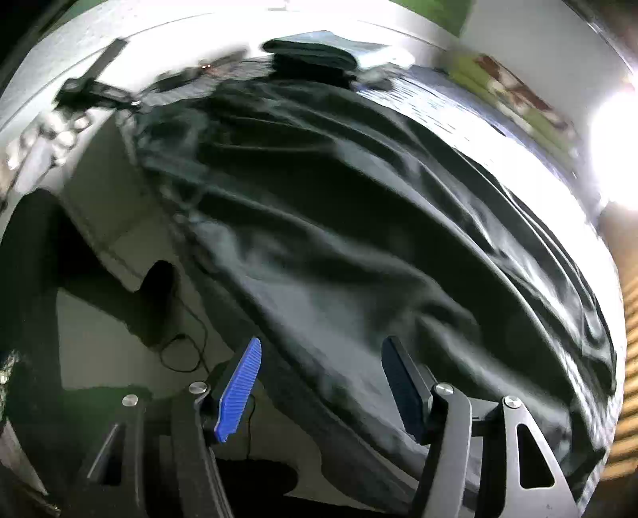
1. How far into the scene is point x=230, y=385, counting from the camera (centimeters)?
7.7 centimeters.
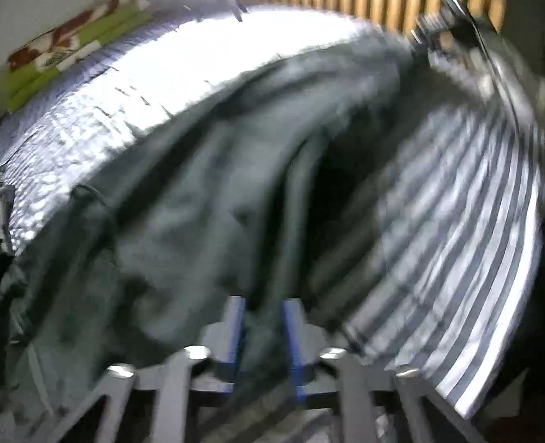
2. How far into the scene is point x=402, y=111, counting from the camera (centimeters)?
28.4 centimeters.
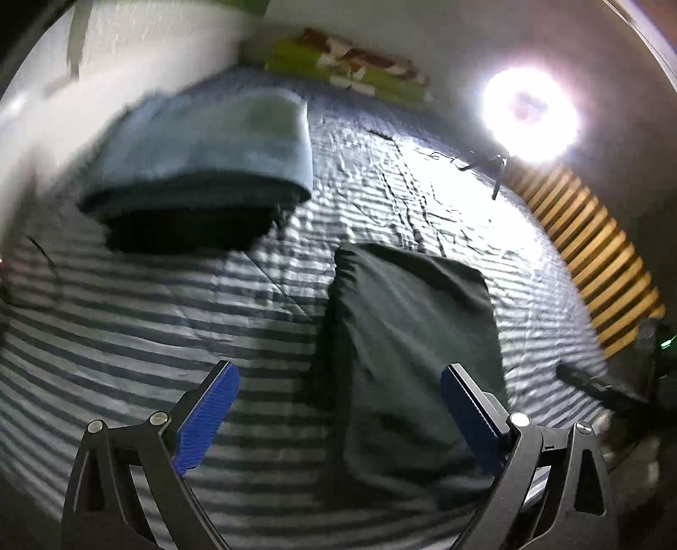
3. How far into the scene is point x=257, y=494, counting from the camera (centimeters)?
16.4 centimeters.
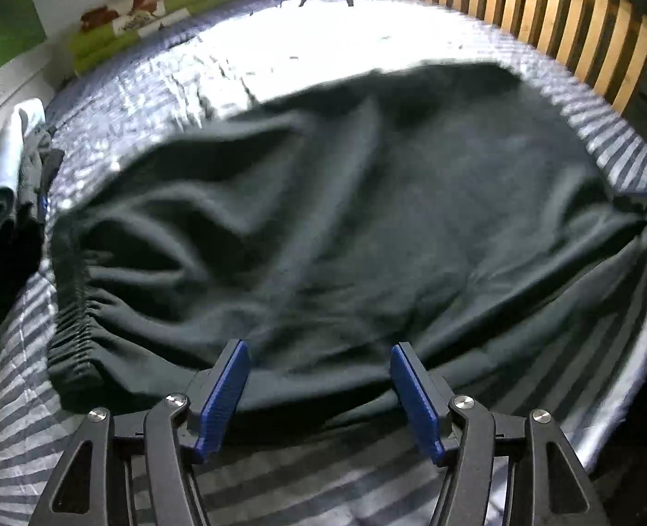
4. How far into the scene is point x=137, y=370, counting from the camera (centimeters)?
13.1 centimeters.
